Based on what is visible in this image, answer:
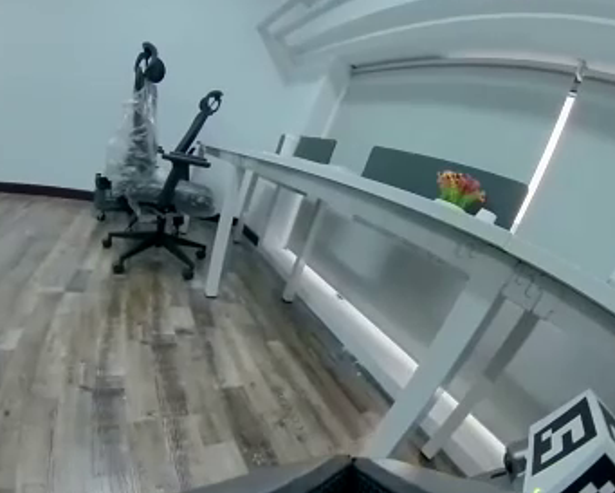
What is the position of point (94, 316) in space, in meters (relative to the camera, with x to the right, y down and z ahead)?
(-0.871, 0.229, 0.967)

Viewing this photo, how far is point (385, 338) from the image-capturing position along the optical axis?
1.433 metres

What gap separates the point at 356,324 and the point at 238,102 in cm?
243.8

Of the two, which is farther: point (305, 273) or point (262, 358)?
point (305, 273)

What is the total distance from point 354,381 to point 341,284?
82.5 centimetres

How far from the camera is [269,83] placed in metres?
2.797

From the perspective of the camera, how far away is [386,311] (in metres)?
1.476

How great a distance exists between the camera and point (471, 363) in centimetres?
100.7

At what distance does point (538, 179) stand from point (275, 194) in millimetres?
1957

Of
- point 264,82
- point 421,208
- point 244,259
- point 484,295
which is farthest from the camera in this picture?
point 264,82

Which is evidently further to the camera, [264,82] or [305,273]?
[264,82]

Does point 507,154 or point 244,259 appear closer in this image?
point 507,154

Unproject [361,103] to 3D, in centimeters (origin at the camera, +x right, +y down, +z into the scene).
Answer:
(38.8, -113.0, 211.3)

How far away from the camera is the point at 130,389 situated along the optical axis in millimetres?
706

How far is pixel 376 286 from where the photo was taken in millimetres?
1584

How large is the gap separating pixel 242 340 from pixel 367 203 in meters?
0.878

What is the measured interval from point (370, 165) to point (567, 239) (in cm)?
94.4

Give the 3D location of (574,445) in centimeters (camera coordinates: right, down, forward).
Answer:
(14.8, 10.0, 8.0)

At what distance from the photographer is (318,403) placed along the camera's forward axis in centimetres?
89.8

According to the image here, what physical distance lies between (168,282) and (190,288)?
0.121 meters

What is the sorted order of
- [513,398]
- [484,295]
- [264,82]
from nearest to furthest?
[484,295] → [513,398] → [264,82]

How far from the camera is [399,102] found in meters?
1.769

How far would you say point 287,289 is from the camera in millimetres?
1704
